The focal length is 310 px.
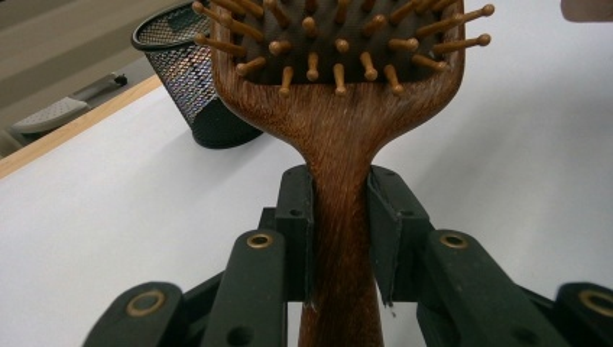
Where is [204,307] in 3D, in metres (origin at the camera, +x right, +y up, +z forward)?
(-0.020, -0.026, 0.061)

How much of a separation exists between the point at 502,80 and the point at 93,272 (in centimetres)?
35.3

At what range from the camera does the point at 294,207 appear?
0.239 feet

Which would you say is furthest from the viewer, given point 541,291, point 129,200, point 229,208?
point 129,200

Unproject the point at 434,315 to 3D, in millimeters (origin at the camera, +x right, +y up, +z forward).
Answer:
(25, -28, 62)

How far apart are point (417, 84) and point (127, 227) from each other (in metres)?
0.235

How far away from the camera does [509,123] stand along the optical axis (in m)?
0.232

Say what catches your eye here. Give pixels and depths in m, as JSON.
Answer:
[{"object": "bench", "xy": [109, 217], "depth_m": 0.248}, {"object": "cup", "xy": [188, 68], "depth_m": 0.227}, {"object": "brush", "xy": [340, 138], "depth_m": 0.082}]

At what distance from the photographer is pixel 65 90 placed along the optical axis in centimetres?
117.7

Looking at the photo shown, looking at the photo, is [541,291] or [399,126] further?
[541,291]

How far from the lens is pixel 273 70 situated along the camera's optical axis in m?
0.080

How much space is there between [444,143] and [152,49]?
219 mm

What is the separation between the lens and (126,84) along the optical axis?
1.875m

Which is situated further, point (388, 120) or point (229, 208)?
point (229, 208)

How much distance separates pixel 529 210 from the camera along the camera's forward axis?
0.181 metres

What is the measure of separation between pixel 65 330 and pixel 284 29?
0.221m

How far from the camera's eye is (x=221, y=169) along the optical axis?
0.857ft

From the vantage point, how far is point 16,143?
134.4cm
